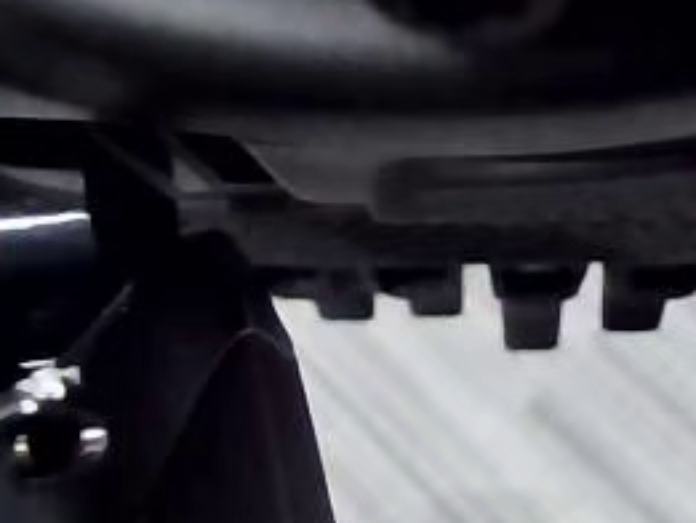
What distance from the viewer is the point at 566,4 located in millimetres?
50

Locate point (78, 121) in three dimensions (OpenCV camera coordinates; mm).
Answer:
(-19, -10, 61)

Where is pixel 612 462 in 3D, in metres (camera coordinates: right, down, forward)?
(0.187, 0.142, 0.549)

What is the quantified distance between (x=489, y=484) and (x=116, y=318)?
22.23 inches

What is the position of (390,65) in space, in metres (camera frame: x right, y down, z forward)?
(0.003, -0.012, 0.053)

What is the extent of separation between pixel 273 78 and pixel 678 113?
1.06 inches

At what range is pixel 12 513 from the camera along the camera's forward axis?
0.049m

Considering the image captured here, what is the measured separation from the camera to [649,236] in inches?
2.88

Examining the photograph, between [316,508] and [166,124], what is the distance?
1.65 inches

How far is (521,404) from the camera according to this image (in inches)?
22.97

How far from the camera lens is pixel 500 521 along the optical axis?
1.886ft

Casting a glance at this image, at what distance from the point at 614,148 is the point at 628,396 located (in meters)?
0.532

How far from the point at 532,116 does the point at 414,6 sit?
0.011 metres

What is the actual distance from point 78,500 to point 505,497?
56.7 centimetres

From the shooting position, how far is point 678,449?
53.0 centimetres

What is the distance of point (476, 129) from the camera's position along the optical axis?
0.057 metres

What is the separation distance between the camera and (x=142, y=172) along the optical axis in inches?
2.57

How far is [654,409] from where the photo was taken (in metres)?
0.542
